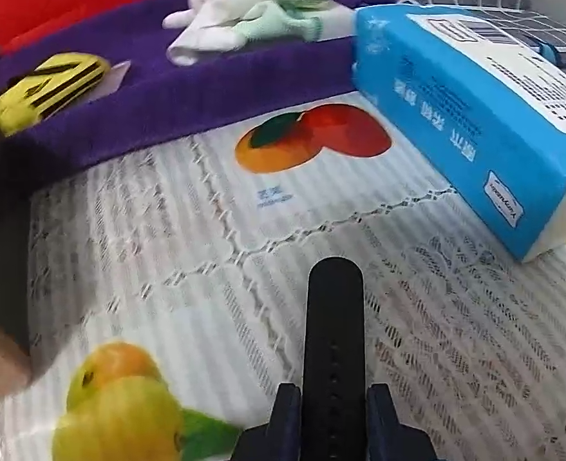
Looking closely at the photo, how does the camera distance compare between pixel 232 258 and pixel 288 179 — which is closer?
pixel 232 258

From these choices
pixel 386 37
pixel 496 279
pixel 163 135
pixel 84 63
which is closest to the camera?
pixel 496 279

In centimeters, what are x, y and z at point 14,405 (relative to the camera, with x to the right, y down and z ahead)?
(-11.0, 6.2, 12.0)

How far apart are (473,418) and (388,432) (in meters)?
0.047

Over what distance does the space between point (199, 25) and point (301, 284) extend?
7.79 inches

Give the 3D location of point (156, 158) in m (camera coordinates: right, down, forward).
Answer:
(-0.068, -0.040, 0.204)

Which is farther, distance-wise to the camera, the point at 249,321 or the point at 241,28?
the point at 241,28

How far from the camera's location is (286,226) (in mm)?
169

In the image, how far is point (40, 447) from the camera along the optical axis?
0.110 m

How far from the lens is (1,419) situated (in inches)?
4.58

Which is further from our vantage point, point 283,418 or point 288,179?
point 288,179

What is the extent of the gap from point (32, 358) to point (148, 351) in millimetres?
55

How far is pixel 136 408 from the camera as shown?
0.394ft

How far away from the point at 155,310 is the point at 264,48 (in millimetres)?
150

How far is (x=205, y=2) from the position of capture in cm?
25.0

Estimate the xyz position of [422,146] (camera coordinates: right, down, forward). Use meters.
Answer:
(0.070, -0.045, 0.194)

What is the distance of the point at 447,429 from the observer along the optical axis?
4.25 inches

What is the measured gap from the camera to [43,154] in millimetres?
186

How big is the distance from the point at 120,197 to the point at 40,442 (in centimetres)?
11.9

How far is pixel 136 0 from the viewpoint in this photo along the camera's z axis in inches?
12.46

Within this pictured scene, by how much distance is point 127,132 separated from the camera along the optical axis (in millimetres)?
201

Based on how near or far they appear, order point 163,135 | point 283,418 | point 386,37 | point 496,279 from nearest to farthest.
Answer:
1. point 283,418
2. point 496,279
3. point 386,37
4. point 163,135

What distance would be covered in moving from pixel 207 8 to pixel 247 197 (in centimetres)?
15.8
